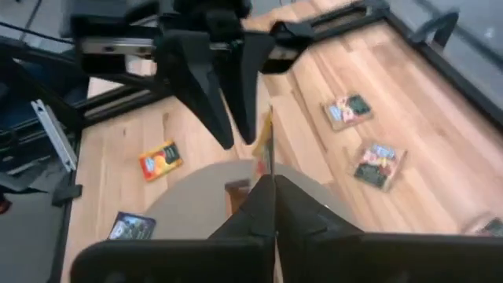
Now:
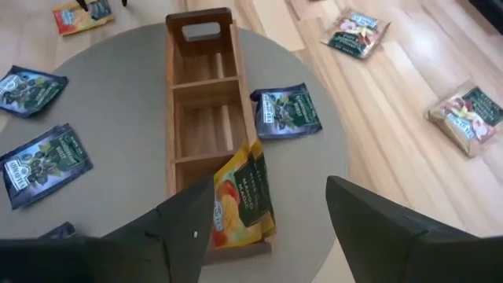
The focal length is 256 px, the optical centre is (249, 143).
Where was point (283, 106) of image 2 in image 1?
hidden
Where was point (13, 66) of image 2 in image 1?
[119, 212]
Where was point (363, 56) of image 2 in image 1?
[385, 187]
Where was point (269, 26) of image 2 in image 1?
[302, 160]
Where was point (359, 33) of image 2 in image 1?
[380, 164]
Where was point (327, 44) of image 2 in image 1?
[353, 175]
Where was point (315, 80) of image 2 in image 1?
[345, 214]
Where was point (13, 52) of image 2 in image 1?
[117, 197]
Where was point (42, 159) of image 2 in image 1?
out of view
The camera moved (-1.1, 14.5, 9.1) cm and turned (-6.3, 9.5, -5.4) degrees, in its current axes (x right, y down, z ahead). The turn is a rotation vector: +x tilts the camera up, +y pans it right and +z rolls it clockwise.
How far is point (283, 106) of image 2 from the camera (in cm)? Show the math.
In image 1: hidden, so can't triangulate
Depth by eye: about 28.4 cm
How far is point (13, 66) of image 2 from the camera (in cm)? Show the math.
In image 1: (119, 212)
Lens distortion: small
With the camera's turn undone = (119, 212) rotated by (6.3, -9.5, 5.4) degrees = (59, 173)
Parallax in y = 173 - 66 = 107 px
Pixels from centre = 173 - 143 = 30 px
Depth = (focal length * move down - pixels from centre * move ahead) / parallax = (256 * 14.5 - 30 * 9.1) / 107 = (3712 - 273) / 107 = 3439 / 107 = 32.1 cm
